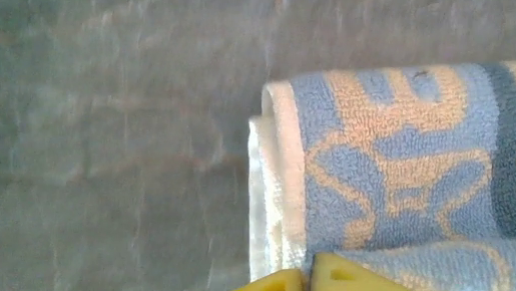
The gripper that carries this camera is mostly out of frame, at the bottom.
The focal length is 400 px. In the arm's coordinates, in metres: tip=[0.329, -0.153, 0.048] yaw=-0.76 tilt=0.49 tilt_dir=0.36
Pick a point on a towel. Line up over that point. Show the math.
Towel: pixel (470, 182)
Where the gripper would land: (297, 262)
Error right in the image ≈ 0.055 m
Error up in the image ≈ 0.019 m
Image right, in the arm's axes = (cos(yaw), sin(yaw)) = (cos(-0.76), sin(-0.76)) = (0.725, -0.689)
Image up, in the arm's axes = (-sin(yaw), cos(yaw)) = (0.689, 0.725)
Move = error right × image right + error up × image up = 0.055 × (0.725, -0.689) + 0.019 × (0.689, 0.725) = (0.053, -0.024) m
New position = tip + move = (0.329, -0.153) + (0.053, -0.024) = (0.382, -0.177) m
Length of the move = √(0.053² + (-0.024)²) = 0.058 m
Lined up before the move (within 0.02 m)? 0.058 ≥ 0.02, so no
